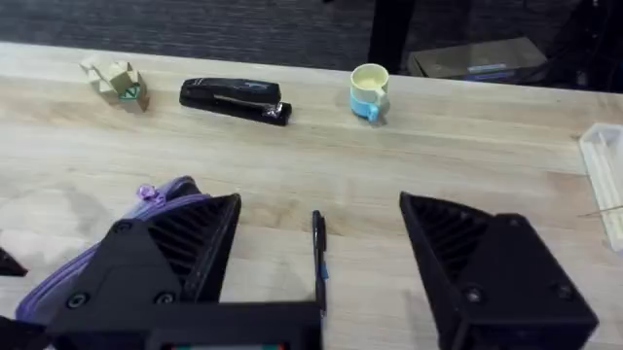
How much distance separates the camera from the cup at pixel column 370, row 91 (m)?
0.515 m.
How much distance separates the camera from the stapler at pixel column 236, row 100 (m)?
0.558 m.
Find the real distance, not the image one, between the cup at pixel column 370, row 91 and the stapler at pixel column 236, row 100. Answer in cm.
20.8 cm.
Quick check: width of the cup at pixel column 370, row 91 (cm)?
5.7 cm.
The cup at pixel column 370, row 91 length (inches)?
3.4 in.
